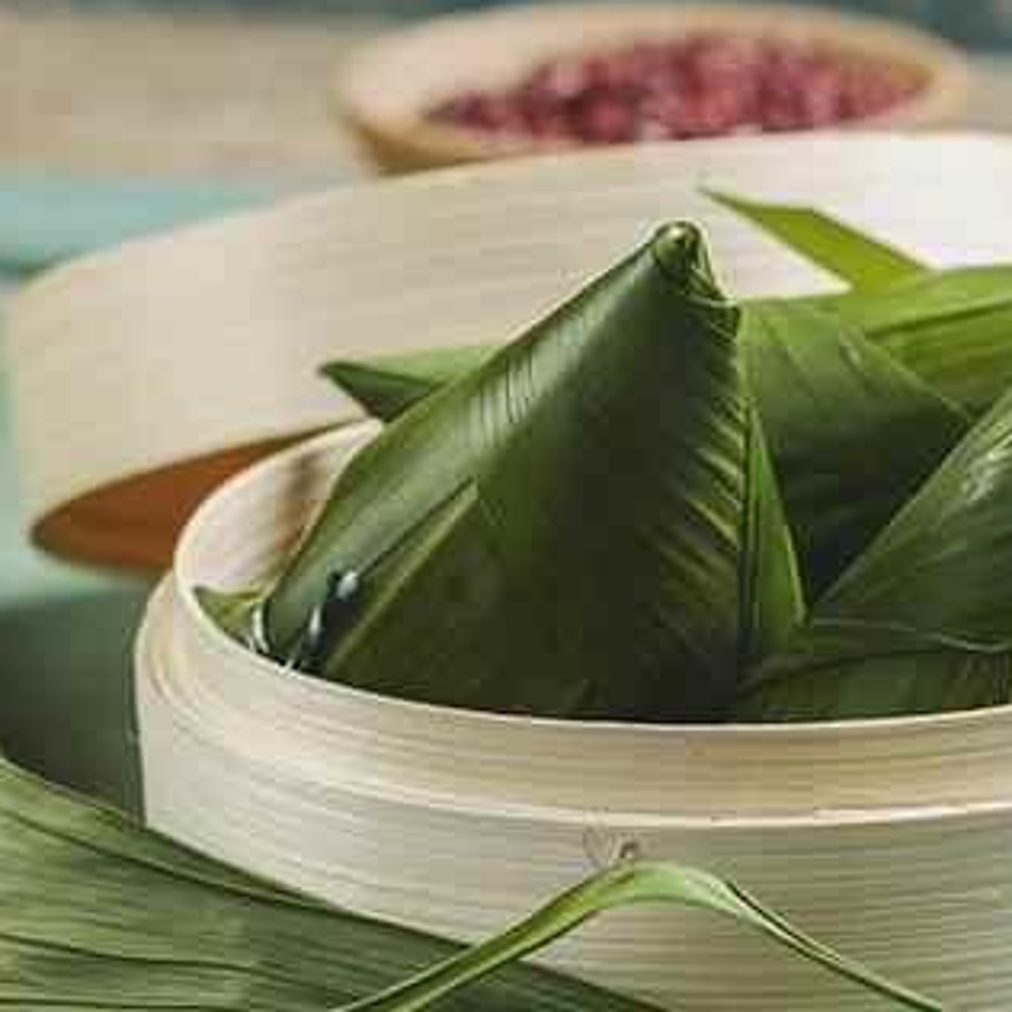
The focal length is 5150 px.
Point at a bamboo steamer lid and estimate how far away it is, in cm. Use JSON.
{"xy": [443, 277], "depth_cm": 76.8}
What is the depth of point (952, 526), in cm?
60.9
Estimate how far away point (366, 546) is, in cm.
61.7
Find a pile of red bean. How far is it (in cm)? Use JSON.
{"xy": [686, 94], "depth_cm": 101.6}
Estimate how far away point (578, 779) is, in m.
0.583
